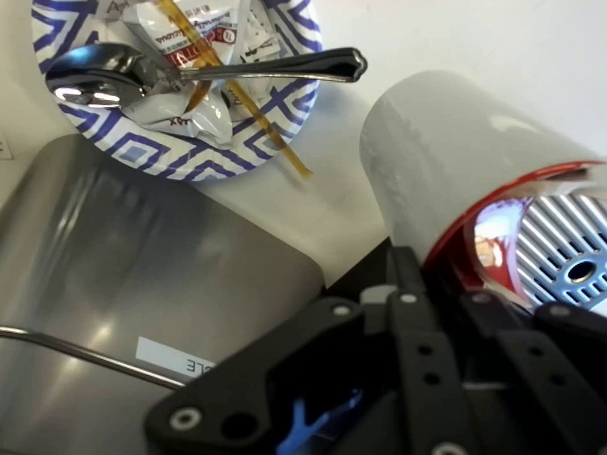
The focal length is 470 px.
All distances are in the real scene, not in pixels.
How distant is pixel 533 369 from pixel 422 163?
0.319 feet

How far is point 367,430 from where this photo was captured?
84 mm

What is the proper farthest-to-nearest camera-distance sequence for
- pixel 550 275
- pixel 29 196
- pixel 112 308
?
pixel 550 275
pixel 29 196
pixel 112 308

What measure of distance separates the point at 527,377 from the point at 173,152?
26.1cm

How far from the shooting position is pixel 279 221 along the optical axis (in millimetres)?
381

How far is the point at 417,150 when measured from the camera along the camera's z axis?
17.8cm

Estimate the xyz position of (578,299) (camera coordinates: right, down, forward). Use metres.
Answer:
(0.257, 0.067, 0.426)

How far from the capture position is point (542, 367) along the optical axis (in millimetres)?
89

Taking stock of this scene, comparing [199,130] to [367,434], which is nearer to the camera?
[367,434]

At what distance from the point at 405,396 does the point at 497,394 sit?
0.076 feet

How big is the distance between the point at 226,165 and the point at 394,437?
0.246m

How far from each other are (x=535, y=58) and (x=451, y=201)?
0.231 meters

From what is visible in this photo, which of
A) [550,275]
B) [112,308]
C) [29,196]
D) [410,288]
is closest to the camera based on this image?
[410,288]

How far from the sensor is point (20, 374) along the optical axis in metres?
0.184

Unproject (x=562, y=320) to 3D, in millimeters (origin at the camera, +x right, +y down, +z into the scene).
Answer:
(64, 23, 113)

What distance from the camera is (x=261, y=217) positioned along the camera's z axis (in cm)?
37.6

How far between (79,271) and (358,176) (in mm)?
206

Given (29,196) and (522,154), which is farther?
(29,196)

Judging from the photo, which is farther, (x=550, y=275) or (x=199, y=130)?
(x=550, y=275)

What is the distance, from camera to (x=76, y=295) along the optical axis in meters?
0.224

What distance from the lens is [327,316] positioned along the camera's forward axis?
116mm

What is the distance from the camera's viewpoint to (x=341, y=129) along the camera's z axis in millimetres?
337

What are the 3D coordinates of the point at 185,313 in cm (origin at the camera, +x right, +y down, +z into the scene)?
(-6.3, 4.7, 25.9)
